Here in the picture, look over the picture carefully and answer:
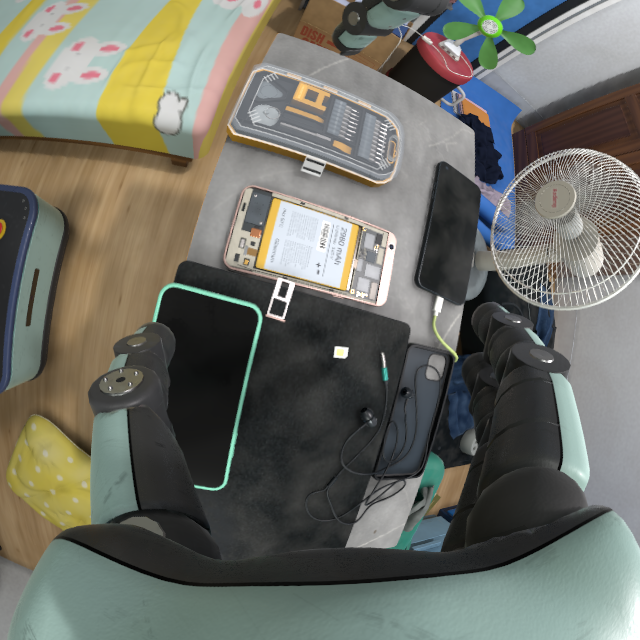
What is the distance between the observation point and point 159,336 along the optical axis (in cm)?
12.9

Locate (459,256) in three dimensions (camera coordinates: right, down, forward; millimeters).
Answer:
(159, -72, 315)

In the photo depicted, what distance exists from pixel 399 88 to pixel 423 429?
1.363 feet

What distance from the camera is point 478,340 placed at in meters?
0.996

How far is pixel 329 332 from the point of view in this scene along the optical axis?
25.0 cm

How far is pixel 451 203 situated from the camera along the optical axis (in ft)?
1.017

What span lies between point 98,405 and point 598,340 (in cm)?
186.9

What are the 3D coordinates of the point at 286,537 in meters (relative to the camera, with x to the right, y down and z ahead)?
(-0.033, 0.213, 0.243)

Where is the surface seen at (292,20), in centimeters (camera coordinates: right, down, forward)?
(-11.7, -127.2, 83.6)

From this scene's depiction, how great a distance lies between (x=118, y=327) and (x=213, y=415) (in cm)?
70.9

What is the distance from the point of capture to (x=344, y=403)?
10.14 inches

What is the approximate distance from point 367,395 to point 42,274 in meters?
0.788

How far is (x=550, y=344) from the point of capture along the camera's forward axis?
1.007 metres

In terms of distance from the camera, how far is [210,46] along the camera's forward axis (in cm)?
50.2

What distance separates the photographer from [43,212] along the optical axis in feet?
1.507

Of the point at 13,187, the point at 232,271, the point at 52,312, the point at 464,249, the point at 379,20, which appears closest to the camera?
the point at 379,20

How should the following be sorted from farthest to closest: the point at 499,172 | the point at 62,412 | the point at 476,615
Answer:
the point at 499,172 → the point at 62,412 → the point at 476,615

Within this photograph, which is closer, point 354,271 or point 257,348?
point 257,348

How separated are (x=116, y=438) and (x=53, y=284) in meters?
0.843

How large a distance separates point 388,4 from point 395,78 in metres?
1.189

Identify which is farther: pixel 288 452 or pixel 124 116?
pixel 124 116

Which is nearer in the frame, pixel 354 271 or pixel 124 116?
pixel 354 271

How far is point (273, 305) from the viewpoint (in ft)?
0.765
